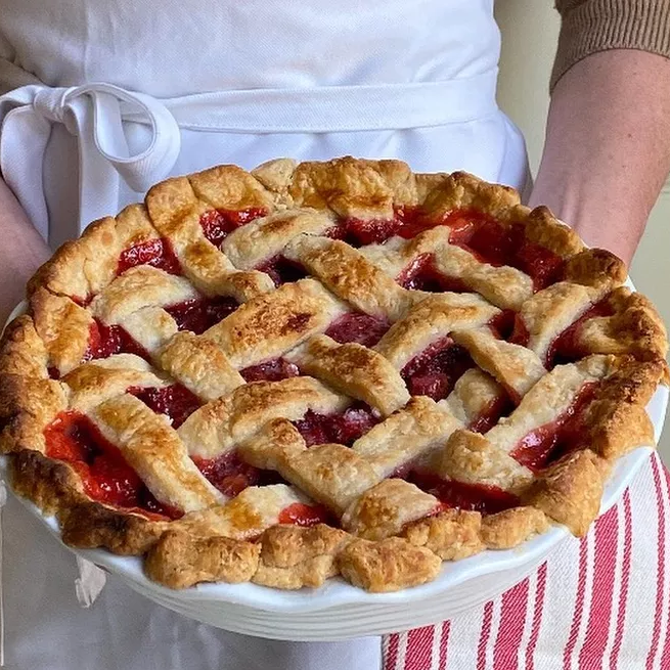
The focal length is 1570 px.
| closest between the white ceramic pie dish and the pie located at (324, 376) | the white ceramic pie dish |
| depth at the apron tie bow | 79.9 centimeters |
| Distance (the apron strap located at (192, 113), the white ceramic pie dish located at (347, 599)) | 32.9 centimeters |
